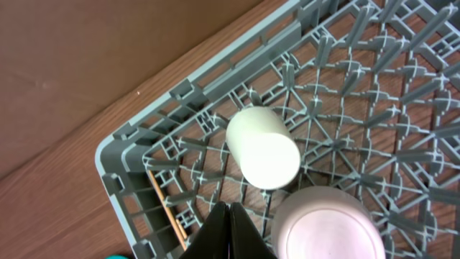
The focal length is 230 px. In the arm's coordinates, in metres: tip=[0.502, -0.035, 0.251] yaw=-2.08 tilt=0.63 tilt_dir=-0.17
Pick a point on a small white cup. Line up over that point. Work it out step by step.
Small white cup: at (262, 147)
Going straight down, the gripper lands at: (260, 187)
Offset right in the picture ≈ 0.004 m
Offset up in the picture ≈ 0.036 m
Picture right, in the arm's axes = (cos(yaw), sin(yaw)) = (cos(-2.08), sin(-2.08)) = (-0.487, -0.873)
Picture up, in the arm's axes = (-sin(yaw), cos(yaw)) = (0.873, -0.487)
Move = offset right × picture right + offset up × picture up = 0.004 × (-0.487, -0.873) + 0.036 × (0.873, -0.487) = (0.029, -0.021) m
Goal = tip + move = (0.502, -0.035) + (0.029, -0.021) = (0.531, -0.056) m
Distance to move = √(0.029² + (-0.021)²) = 0.036 m
Already lined up (within 0.02 m)? 0.036 ≥ 0.02, so no
